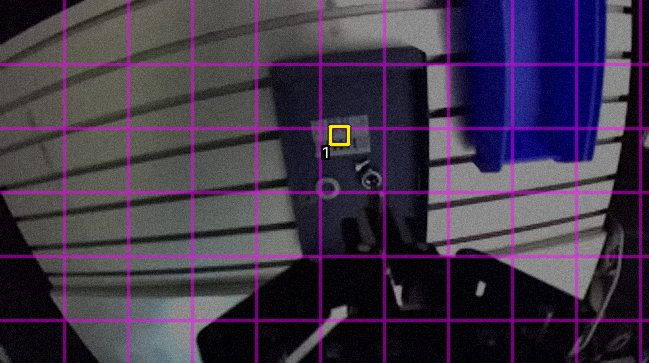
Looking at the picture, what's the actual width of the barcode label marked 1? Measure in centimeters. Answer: Just about 3.5 cm.
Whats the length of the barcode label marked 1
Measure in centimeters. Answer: 5.1 cm end to end.
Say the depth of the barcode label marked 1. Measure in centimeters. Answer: Maybe 32.9 cm.
